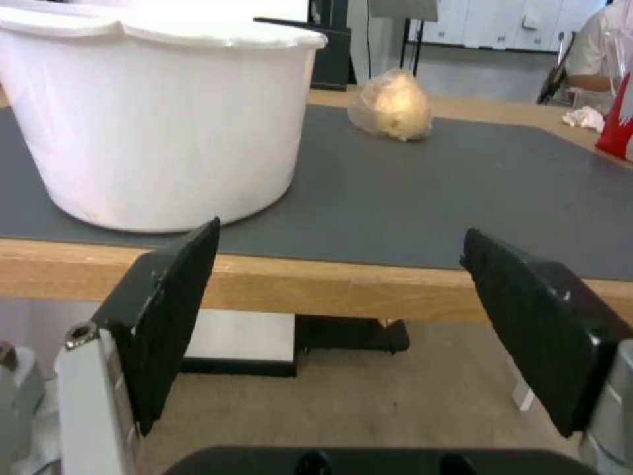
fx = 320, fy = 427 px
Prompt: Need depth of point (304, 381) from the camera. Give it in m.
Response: Approximately 1.136 meters

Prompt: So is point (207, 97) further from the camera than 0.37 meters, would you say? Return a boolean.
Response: False

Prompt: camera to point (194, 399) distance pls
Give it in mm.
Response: Approximately 1047 millimeters

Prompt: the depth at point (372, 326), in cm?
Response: Approximately 133.2 centimeters

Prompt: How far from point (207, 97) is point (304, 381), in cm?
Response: Approximately 106.0 centimeters

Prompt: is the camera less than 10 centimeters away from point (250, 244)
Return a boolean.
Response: False

